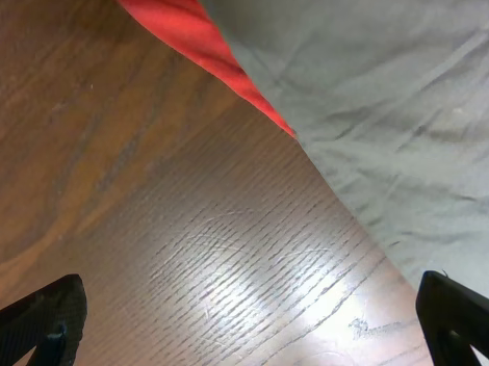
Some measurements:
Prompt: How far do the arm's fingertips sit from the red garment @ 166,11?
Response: 15.9 cm.

